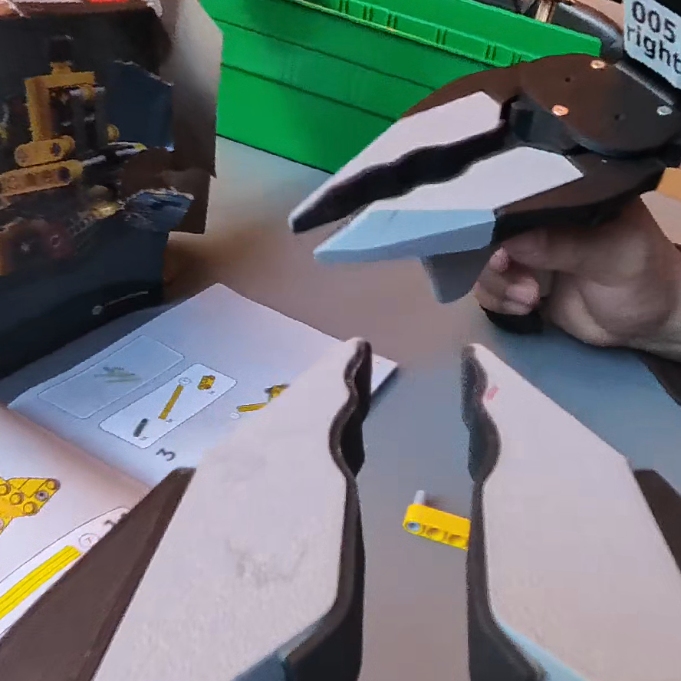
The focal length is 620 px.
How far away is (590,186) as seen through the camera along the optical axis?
0.728 feet

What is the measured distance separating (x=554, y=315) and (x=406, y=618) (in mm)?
199

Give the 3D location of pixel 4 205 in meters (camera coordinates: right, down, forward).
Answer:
(-0.105, -0.041, 0.223)

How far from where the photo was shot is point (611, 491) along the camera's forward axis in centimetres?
8.4

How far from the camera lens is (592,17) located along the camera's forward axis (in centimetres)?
76.8

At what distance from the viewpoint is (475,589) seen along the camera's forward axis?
7.1cm

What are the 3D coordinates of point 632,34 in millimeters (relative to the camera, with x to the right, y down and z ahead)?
(122, -123, 253)

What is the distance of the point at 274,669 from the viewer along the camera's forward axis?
0.212 ft

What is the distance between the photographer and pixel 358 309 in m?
0.326

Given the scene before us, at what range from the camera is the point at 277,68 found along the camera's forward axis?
0.436 meters

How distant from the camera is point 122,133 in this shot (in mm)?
246
